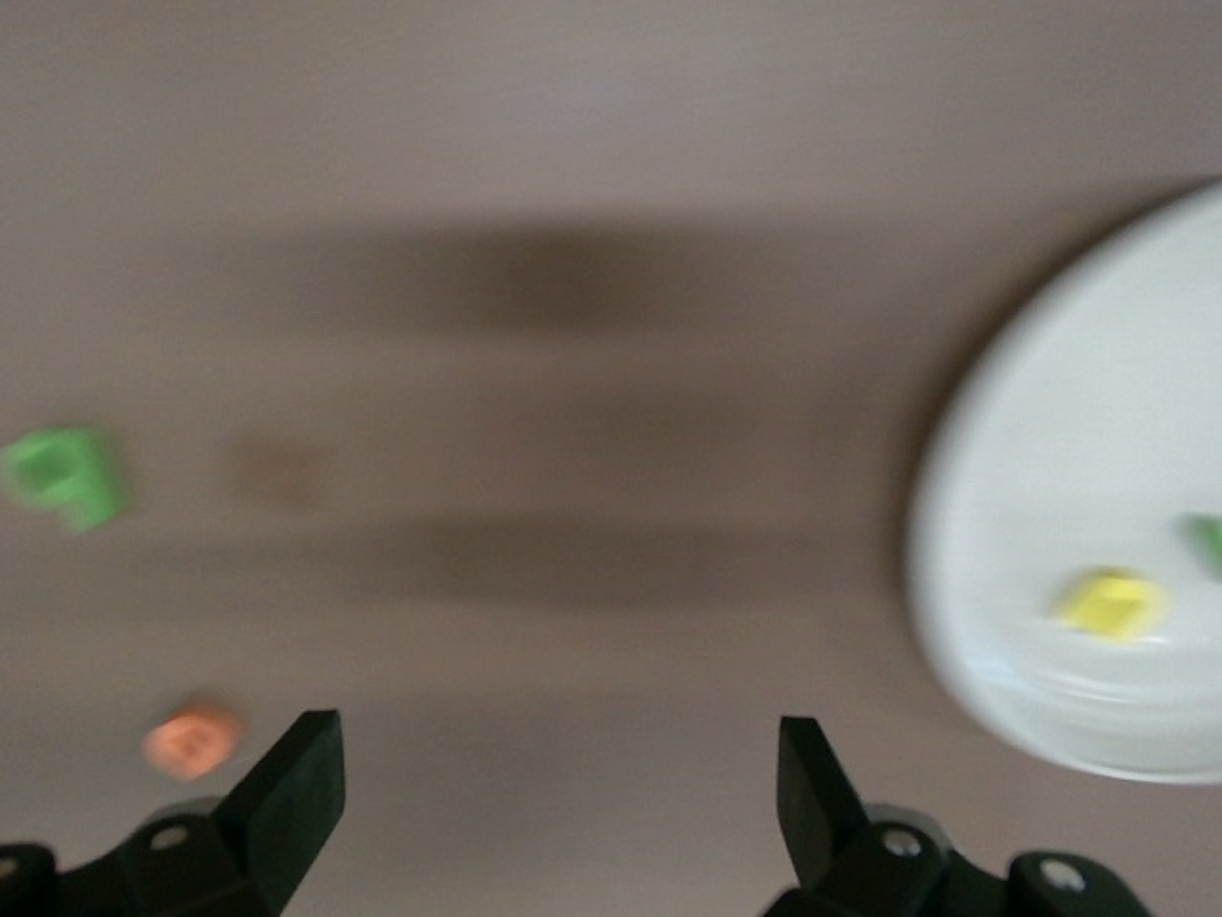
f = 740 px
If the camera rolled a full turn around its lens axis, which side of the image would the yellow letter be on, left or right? right
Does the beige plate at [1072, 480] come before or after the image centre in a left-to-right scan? after
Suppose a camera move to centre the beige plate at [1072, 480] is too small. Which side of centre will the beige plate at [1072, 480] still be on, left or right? right
